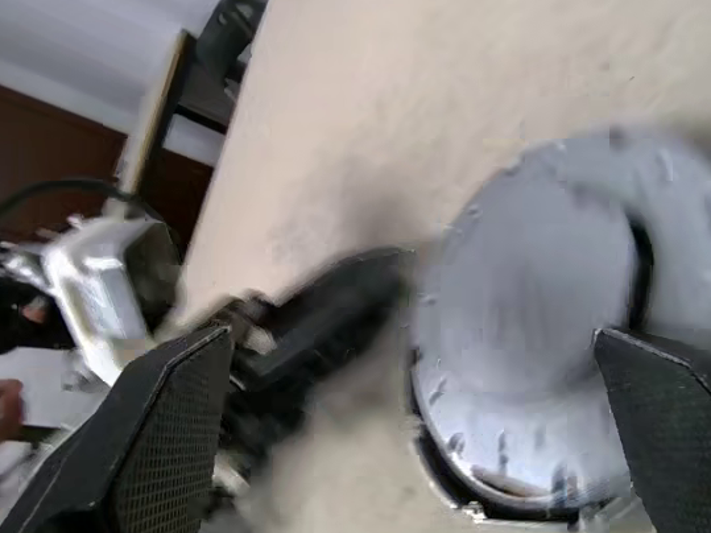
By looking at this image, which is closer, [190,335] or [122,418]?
[122,418]

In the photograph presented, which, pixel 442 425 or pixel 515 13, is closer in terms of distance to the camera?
pixel 442 425

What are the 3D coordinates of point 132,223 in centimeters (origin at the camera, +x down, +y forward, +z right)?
(-1.7, 20.8, -8.9)

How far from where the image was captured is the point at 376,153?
0.854ft

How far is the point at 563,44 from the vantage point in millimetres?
170

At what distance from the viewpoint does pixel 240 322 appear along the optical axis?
19.7 cm

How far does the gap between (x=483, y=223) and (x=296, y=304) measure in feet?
0.29

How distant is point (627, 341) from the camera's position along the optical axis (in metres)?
0.08

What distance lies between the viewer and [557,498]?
3.81 inches

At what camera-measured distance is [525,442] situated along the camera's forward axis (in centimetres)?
10.6

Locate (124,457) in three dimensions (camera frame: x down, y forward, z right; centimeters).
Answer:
(2.1, 5.7, -2.6)

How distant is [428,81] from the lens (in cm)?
23.7

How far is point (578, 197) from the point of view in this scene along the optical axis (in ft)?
0.36

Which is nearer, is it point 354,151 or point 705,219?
point 705,219

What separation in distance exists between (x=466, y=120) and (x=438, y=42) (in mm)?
55

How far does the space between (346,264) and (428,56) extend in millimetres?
113

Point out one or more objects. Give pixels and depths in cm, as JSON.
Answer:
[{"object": "flat round grey metal lid", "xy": [554, 300], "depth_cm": 10.7}]
